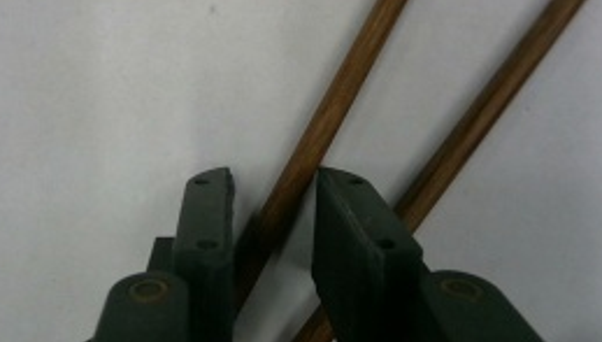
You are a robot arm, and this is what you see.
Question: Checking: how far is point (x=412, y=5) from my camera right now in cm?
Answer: 10.9

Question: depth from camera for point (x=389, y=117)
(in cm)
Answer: 11.1

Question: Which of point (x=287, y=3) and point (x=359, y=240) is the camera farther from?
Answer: point (x=287, y=3)

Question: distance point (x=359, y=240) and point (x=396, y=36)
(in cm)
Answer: 5.3

